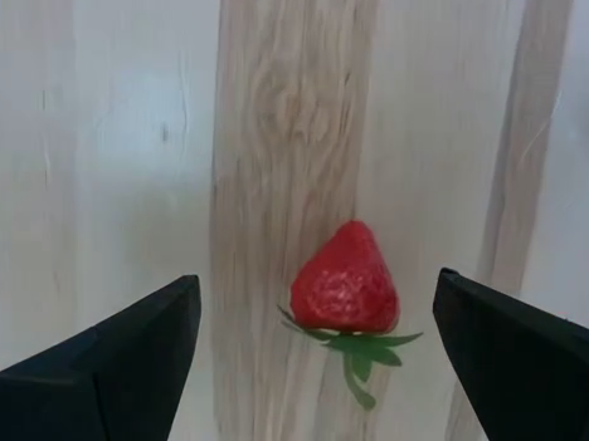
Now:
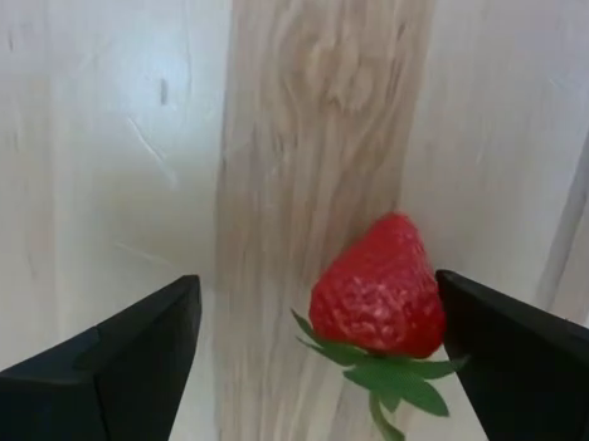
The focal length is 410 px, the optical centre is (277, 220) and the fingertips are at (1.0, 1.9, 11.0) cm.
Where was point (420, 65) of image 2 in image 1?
[364, 106]
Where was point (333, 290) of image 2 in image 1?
[307, 281]
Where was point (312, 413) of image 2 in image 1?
[299, 398]
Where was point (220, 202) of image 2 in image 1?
[213, 218]
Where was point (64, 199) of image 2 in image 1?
[84, 222]
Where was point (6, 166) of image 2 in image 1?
[37, 199]
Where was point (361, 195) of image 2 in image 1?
[326, 205]
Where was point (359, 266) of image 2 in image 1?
[326, 262]
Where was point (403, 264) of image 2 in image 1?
[359, 257]
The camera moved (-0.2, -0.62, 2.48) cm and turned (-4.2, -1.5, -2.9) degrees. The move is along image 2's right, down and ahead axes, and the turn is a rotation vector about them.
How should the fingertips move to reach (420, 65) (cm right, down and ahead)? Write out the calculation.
Same point in image 1: (364, 106)
Lens distortion: small
Corrected for the turn = (364, 106) rotated by (4.2, 1.5, 2.9) degrees = (384, 77)
Parallax in x = 384 - 420 = -36 px
Pixels from centre = 384 - 277 = 107 px
Depth = (focal length * move right - pixels from centre * move ahead) / parallax = (410 * (-0.2) - 107 * 2.48) / (-36) = (-82 - 265.36) / (-36) = -347.36 / (-36) = 9.6 cm
Right of the camera = (x - centre x) * depth / focal length = (420 - 277) * 9.6 / 410 = 3.3 cm
Down from the camera = (y - centre y) * depth / focal length = (65 - 220) * 9.6 / 410 = -3.6 cm
From the fingertips = (right, down, depth) - fingertips = (3.3, -3.6, 9.6) - (1.0, 1.9, 11.0) = (2.3, -5.5, -1.4) cm
Between the fingers? no
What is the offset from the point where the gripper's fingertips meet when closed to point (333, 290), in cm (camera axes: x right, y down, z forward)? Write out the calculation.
Same point in image 1: (307, 281)
Lens distortion: small
Corrected for the turn = (307, 281) rotated by (4.2, 1.5, 2.9) degrees = (315, 252)
Parallax in y = 252 - 290 = -38 px
Pixels from centre = 252 - 220 = 32 px
Depth = (focal length * move down - pixels from centre * move ahead) / parallax = (410 * (-0.62) - 32 * 2.48) / (-38) = (-254.2 - 79.36) / (-38) = -333.56 / (-38) = 8.8 cm
Right of the camera = (x - centre x) * depth / focal length = (333 - 277) * 8.8 / 410 = 1.2 cm
Down from the camera = (y - centre y) * depth / focal length = (290 - 220) * 8.8 / 410 = 1.5 cm
From the fingertips = (right, down, depth) - fingertips = (1.2, 1.5, 8.8) - (1.0, 1.9, 11.0) = (0.2, -0.4, -2.2) cm
Between the fingers? maybe
